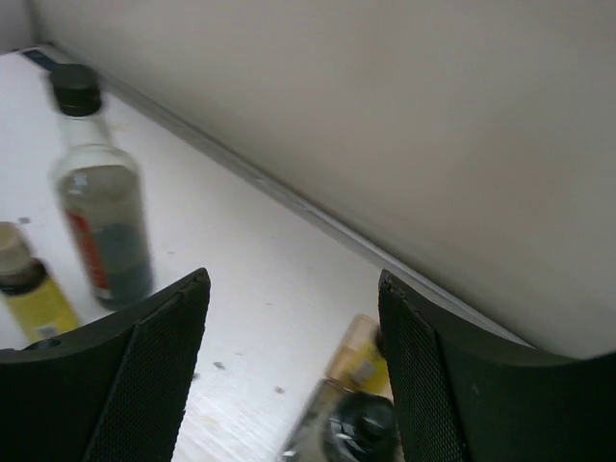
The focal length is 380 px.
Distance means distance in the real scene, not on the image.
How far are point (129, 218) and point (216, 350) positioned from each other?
16.7 cm

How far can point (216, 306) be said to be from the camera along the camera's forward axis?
1.407 feet

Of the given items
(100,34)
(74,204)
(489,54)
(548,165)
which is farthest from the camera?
(100,34)

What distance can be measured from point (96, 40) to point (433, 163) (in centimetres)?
60.9

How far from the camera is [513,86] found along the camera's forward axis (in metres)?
0.35

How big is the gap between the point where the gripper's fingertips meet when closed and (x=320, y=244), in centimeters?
37.5

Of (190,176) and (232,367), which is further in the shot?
(190,176)

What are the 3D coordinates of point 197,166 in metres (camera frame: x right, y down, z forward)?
(-0.167, -0.107, 0.569)

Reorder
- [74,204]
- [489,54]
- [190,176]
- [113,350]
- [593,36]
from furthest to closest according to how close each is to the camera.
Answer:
[190,176]
[489,54]
[593,36]
[74,204]
[113,350]

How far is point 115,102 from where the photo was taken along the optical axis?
0.62 meters

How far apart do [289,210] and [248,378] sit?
9.88 inches

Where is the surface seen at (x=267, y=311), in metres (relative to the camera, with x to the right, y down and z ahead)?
(-0.048, 0.087, 0.439)

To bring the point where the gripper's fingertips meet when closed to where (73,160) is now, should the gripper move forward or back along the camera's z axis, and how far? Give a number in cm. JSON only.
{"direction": "forward", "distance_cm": 12.5}

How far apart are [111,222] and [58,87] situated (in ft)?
0.36

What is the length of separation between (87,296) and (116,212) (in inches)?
6.19

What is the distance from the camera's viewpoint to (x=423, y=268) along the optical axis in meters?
0.55

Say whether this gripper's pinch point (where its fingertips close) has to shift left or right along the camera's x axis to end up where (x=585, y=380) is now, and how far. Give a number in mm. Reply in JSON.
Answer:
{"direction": "right", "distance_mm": 37}

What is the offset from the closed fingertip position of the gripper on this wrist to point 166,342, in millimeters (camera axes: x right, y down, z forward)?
(-33, 13, -45)

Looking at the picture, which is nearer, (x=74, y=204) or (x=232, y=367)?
(x=74, y=204)

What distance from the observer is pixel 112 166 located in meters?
0.29

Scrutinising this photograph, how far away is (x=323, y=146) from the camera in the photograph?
52.0cm

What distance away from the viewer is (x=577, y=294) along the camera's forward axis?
44.3cm

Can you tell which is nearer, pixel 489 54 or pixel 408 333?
pixel 408 333

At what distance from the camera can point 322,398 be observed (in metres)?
0.34

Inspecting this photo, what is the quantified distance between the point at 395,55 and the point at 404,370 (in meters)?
0.38

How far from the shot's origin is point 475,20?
1.117 feet

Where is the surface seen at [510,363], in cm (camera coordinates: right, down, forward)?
(3.3, 2.0, 6.0)
